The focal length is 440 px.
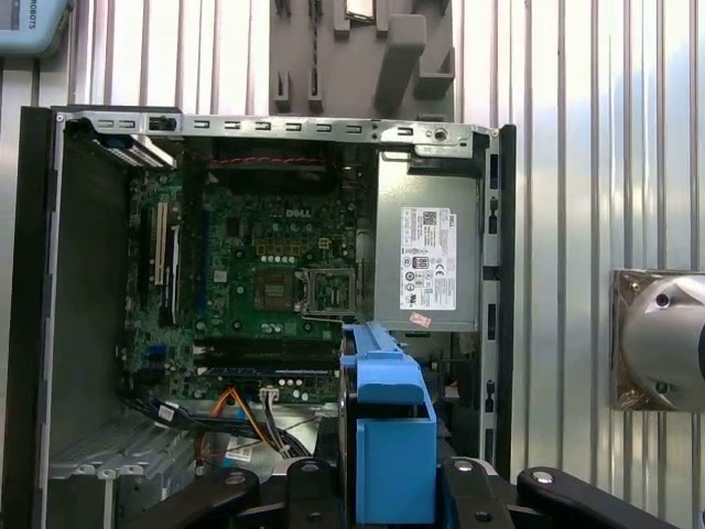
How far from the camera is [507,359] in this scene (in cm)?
31.7

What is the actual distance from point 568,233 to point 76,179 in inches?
19.50

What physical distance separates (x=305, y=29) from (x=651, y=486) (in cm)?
65.0

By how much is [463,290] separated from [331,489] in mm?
249

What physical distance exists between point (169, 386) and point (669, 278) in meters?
0.560

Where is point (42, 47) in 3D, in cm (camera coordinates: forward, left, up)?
(45.8, 32.7, 23.7)

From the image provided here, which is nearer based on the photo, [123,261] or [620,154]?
[123,261]

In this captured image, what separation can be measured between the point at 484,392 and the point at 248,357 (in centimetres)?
24.6

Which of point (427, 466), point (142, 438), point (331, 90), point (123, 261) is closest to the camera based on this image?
point (427, 466)

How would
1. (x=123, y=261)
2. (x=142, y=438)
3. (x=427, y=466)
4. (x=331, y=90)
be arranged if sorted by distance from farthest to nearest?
(x=331, y=90), (x=123, y=261), (x=142, y=438), (x=427, y=466)

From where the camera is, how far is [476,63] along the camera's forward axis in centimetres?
50.2

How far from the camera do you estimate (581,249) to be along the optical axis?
49.7 centimetres

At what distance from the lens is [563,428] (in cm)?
49.1

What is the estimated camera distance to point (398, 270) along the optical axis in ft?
1.085

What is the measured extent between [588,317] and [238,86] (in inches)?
18.80

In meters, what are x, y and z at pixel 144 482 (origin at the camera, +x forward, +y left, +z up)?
(0.322, 0.154, -0.157)

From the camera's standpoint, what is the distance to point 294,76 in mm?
485

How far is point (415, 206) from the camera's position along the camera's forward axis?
1.092 feet

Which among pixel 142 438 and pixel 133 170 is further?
pixel 133 170

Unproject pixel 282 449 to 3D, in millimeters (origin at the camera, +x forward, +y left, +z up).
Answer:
(405, 64, -166)

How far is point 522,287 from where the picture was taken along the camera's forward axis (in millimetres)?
494

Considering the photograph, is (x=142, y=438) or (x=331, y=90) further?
(x=331, y=90)

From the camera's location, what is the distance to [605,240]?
0.498 m
